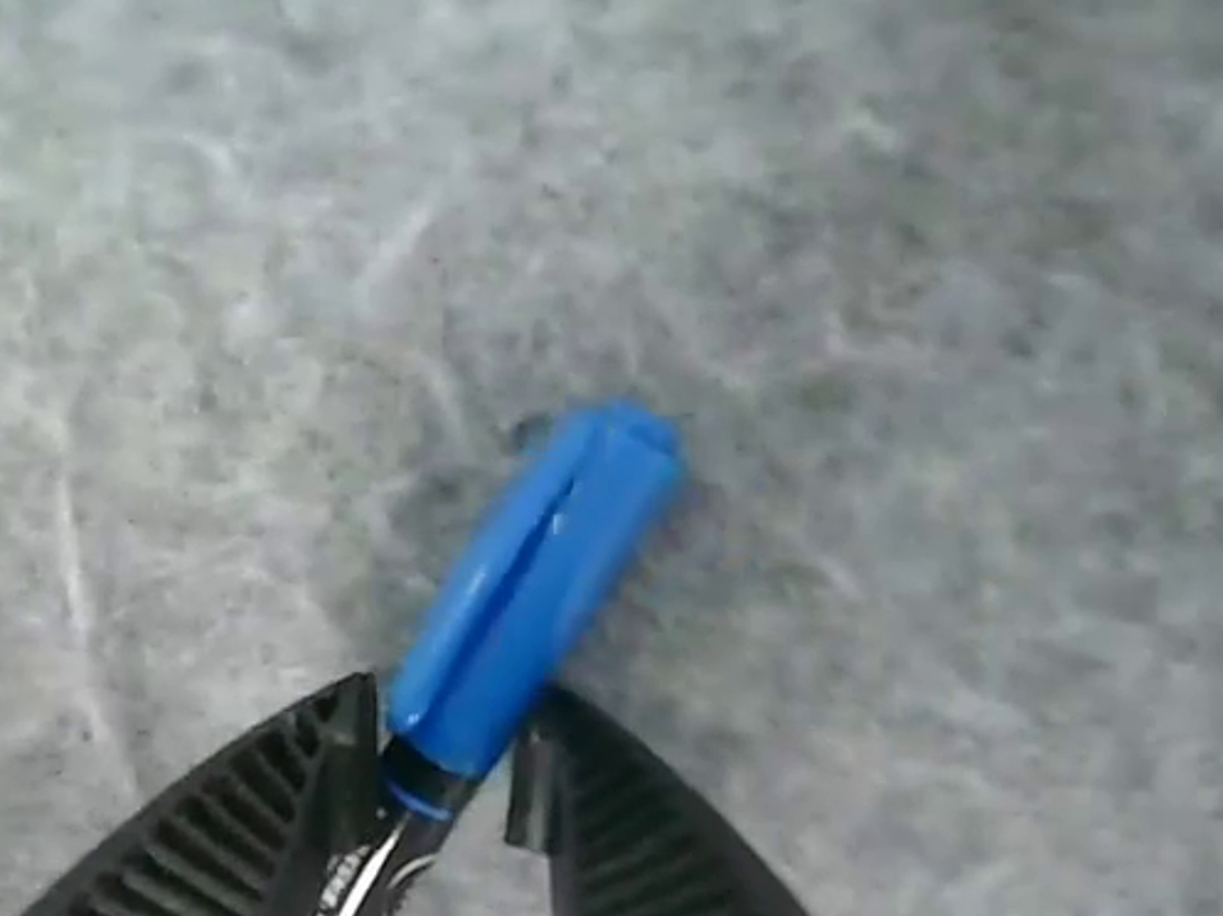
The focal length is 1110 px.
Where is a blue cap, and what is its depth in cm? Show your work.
Location: (549, 547)
Edge pixels: (418, 750), (643, 409)
Size in pixels = √((643 - 418)² + (750 - 409)²) = 409 px
Real size ≈ 4.3 cm
Distance from the camera = focal length · real size / size in pixels = 1110 · 4.3 / 409 = 11.7 cm
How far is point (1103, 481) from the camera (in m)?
0.107
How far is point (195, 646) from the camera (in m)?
0.124
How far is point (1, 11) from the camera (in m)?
0.116
